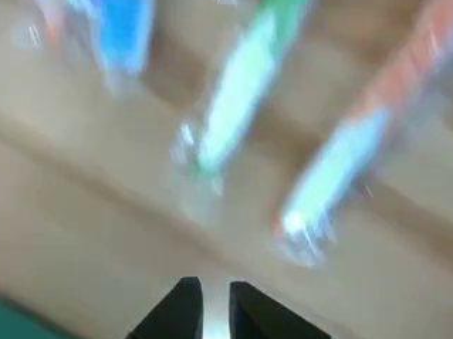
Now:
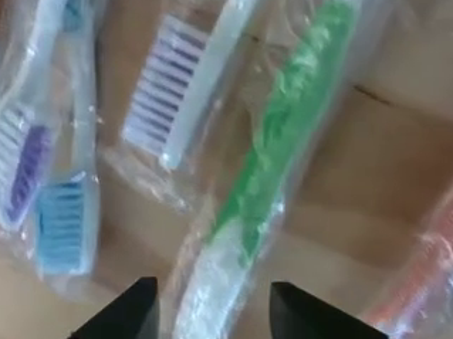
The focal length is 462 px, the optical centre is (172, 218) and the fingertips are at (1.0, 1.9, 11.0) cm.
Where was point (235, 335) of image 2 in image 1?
[253, 128]
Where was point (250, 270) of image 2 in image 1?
[273, 70]
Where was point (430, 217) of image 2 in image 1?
[424, 13]
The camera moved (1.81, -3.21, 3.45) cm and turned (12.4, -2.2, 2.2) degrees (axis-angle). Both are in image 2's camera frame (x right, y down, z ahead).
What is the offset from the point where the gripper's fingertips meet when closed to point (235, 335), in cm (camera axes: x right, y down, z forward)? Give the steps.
Same point in image 1: (253, 128)
Lens distortion: small
Corrected for the turn = (253, 128) rotated by (-12.4, 2.2, -2.2) degrees = (268, 225)
Disparity in y = 225 - 335 = -110 px
Pixels from centre = 225 - 218 = 7 px
Depth = (focal length * move down - pixels from centre * move ahead) / disparity = (462 * (-3.21) - 7 * 3.45) / (-110) = (-1483.02 - 24.15) / (-110) = -1507.17 / (-110) = 13.7 cm
Right of the camera = (x - centre x) * depth / focal length = (235 - 172) * 13.7 / 462 = 1.9 cm
Down from the camera = (y - centre y) * depth / focal length = (335 - 218) * 13.7 / 462 = 3.5 cm
Offset = (right, down, depth) - fingertips = (1.9, 3.5, 13.7) - (1.0, 1.9, 11.0) = (0.9, 1.6, 2.7) cm
Between the fingers? no
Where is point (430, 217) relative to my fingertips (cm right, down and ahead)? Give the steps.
Same point in image 1: (424, 13)
Lens distortion: small
Corrected for the turn = (424, 13) rotated by (-12.4, 2.2, -2.2) degrees = (423, 112)
Disparity in y = 112 - 217 = -105 px
Pixels from centre = 112 - 218 = -106 px
Depth = (focal length * move down - pixels from centre * move ahead) / disparity = (462 * (-3.21) - (-106) * 3.45) / (-105) = (-1483.02 - (-365.7)) / (-105) = -1117.32 / (-105) = 10.6 cm
Right of the camera = (x - centre x) * depth / focal length = (430 - 172) * 10.6 / 462 = 5.9 cm
Down from the camera = (y - centre y) * depth / focal length = (217 - 218) * 10.6 / 462 = 0.0 cm
Offset = (right, down, depth) - fingertips = (5.9, 0.0, 10.6) - (1.0, 1.9, 11.0) = (4.9, -1.9, -0.4) cm
Between the fingers? no
